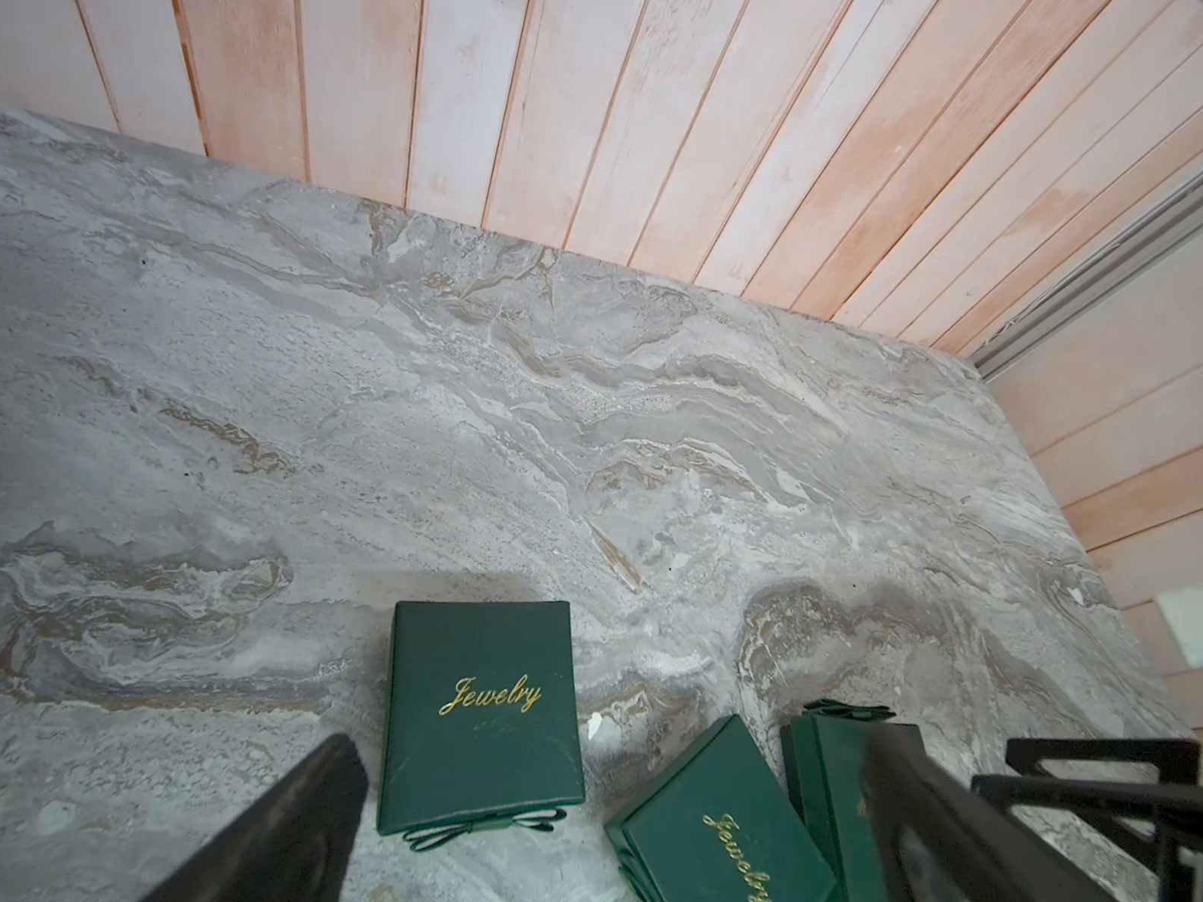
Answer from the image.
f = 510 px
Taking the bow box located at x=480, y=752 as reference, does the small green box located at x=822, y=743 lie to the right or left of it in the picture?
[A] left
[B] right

B

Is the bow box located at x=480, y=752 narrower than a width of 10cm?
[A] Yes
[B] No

A

